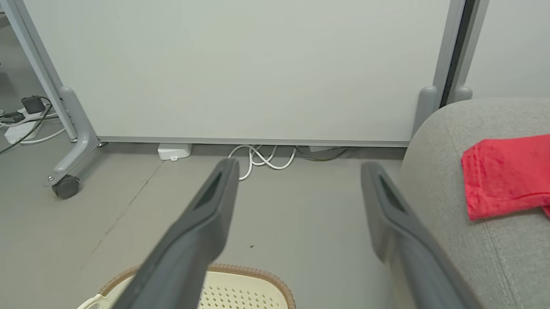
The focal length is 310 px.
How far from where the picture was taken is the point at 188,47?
742 millimetres

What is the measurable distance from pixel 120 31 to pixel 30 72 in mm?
1488

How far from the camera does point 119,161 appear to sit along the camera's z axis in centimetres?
98.6

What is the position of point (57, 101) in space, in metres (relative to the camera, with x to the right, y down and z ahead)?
(-0.697, -0.171, 1.036)

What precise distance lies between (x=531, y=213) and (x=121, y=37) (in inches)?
33.17

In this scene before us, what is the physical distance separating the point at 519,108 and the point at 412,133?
1.288 ft

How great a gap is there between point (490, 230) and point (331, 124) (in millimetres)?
565

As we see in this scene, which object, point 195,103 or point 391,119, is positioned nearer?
point 391,119

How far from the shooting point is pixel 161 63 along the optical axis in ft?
2.559

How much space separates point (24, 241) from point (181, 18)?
0.645 meters

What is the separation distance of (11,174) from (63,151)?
6.06 inches

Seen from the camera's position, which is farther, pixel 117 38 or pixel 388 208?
pixel 117 38

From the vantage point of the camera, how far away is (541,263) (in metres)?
0.219

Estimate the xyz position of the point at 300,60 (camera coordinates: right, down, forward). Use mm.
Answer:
(60, -217, 711)

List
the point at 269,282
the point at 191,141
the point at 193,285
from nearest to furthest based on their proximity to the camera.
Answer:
the point at 193,285
the point at 269,282
the point at 191,141

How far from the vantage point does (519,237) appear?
24.2cm

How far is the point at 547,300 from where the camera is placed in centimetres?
20.0

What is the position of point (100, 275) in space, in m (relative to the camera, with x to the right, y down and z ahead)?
(-0.364, 0.253, 0.669)

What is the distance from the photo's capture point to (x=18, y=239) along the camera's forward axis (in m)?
0.771

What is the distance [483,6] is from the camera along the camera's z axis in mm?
571

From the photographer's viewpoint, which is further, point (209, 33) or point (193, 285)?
point (209, 33)

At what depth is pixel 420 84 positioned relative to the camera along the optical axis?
27.35 inches

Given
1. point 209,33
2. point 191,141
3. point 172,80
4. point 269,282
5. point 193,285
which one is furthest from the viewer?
point 191,141
